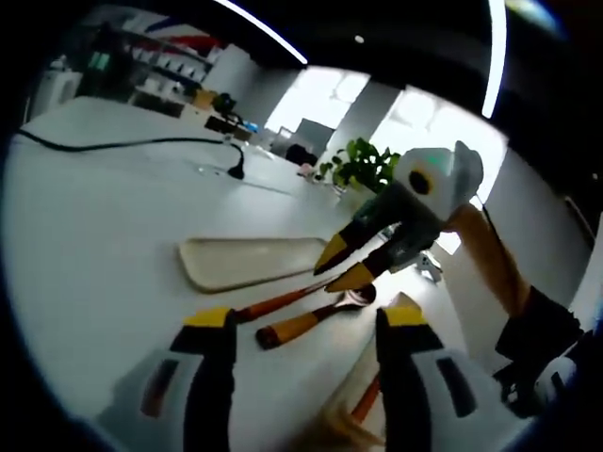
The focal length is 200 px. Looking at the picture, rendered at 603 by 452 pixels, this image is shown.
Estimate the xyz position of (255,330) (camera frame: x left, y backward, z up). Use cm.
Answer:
(3.5, -11.6, -7.4)

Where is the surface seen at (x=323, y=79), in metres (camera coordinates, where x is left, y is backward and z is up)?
(-0.313, -3.057, 2.761)

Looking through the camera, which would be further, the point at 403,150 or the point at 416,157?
the point at 403,150

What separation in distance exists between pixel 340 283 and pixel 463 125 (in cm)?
288.7

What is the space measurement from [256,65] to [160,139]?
540.5 centimetres

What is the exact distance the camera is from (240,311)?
0.391 ft

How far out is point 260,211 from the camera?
0.30 meters

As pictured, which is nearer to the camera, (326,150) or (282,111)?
(326,150)

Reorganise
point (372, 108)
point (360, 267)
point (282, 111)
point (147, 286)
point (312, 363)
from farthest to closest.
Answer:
point (282, 111) → point (372, 108) → point (360, 267) → point (312, 363) → point (147, 286)

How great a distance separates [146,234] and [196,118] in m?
2.63

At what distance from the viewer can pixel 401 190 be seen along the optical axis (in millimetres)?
186

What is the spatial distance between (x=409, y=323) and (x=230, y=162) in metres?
0.48

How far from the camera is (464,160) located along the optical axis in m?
0.13

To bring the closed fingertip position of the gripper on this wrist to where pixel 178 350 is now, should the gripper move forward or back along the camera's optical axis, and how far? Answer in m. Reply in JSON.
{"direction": "back", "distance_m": 0.072}

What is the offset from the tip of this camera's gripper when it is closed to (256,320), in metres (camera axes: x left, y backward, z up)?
(0.034, -0.001, -0.020)

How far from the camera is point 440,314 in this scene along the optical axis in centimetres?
34.3

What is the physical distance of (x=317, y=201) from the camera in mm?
606

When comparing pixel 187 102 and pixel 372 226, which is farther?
pixel 187 102

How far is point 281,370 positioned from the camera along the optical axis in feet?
0.32

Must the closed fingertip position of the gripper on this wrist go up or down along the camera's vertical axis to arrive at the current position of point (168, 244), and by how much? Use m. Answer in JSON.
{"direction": "up", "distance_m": 0.033}

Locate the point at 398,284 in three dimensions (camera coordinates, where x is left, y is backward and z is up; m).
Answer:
(-0.186, -0.358, -0.127)

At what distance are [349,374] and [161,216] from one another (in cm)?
21.5

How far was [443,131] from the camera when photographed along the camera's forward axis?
1.93 m

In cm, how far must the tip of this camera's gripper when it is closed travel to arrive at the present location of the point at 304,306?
5.1

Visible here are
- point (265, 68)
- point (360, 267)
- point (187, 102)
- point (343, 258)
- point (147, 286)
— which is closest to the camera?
point (147, 286)

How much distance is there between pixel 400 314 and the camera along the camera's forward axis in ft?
0.29

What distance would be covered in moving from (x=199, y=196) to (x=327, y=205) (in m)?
0.46
